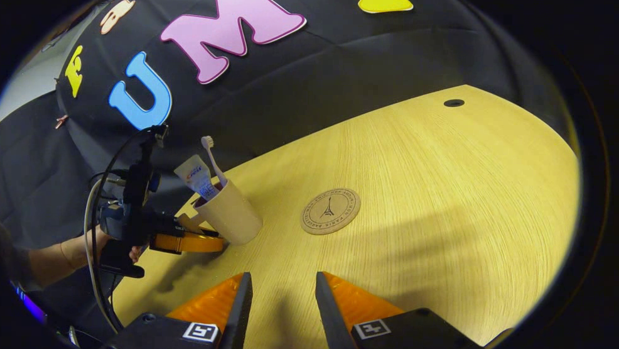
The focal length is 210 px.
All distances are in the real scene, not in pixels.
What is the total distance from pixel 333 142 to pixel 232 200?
28.5 centimetres

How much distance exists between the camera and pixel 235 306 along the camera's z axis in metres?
0.087

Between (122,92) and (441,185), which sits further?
(122,92)

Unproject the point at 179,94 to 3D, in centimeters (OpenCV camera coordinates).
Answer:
(-39.5, -30.2, 49.7)

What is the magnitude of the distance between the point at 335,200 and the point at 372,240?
9.7 cm

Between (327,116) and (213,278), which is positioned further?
(327,116)

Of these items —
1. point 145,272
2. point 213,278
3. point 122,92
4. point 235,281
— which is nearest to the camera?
point 235,281

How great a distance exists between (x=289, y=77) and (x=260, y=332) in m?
0.576

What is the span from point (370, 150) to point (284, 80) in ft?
1.046

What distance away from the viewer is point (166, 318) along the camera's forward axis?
0.170 ft

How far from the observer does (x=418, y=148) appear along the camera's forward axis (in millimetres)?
276

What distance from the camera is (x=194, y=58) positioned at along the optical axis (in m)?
0.421

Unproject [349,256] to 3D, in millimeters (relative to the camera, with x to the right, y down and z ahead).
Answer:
(41, 88, 178)

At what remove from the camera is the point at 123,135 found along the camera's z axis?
1.898ft

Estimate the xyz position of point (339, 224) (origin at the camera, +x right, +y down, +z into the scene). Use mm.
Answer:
(36, 63, 222)

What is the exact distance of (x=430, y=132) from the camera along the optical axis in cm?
29.3

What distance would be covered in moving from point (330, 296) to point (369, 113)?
525mm

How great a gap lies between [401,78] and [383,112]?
0.127m

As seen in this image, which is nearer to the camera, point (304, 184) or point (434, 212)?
point (434, 212)

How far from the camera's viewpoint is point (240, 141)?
0.628 meters

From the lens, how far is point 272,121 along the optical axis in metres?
0.575

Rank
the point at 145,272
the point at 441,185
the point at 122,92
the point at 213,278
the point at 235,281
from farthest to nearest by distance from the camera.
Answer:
the point at 122,92 > the point at 145,272 > the point at 213,278 > the point at 441,185 > the point at 235,281

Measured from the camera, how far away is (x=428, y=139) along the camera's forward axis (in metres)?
0.281
